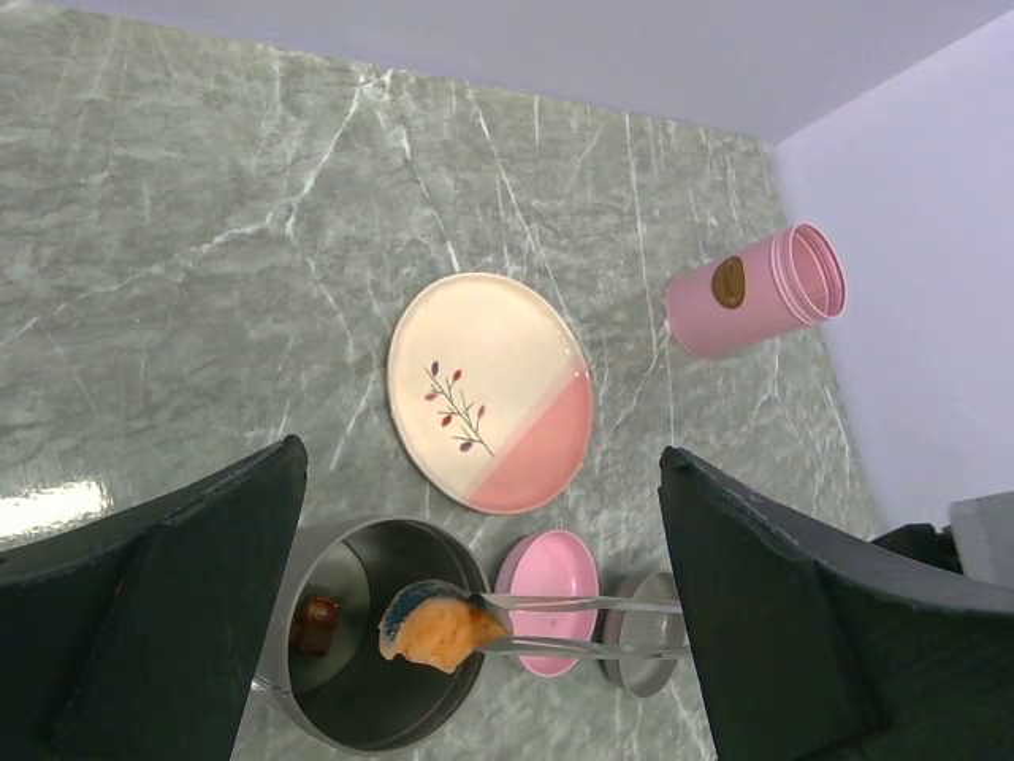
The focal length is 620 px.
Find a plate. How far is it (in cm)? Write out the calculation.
Position in the image: (487, 368)
Edges: (479, 272), (501, 514)
Size in the image = √((501 − 479)² + (514 − 272)²) = 243 px
True size ≈ 20.9 cm
Distance from the camera = focal length × true size / size in the image = 620 × 20.9 / 243 = 53.3 cm
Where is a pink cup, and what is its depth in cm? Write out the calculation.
Position in the image: (780, 286)
Edges: (669, 325), (838, 263)
Size in the image = √((838 − 669)² + (325 − 263)²) = 180 px
True size ≈ 18.7 cm
Distance from the camera = focal length × true size / size in the image = 620 × 18.7 / 180 = 64.4 cm
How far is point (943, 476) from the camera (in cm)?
88.3
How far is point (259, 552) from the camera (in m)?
0.12
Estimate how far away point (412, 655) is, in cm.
24.3
